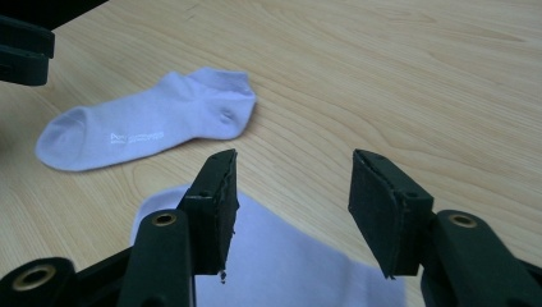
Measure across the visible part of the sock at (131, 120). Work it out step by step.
True size ~ 18.6 cm
Edge pixels: (37, 141), (253, 94)
Apparent size = sqrt((253 - 37)**2 + (141 - 94)**2) = 221 px
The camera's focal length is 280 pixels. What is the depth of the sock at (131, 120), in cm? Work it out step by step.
Distance = focal length * true size / apparent size = 280 * 18.6 / 221 = 23.6 cm
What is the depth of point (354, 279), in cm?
14.0
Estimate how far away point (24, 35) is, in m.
0.223
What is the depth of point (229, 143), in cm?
21.2
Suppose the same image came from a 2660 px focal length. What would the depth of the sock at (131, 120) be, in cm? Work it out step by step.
Distance = focal length * true size / apparent size = 2660 * 18.6 / 221 = 223.9 cm
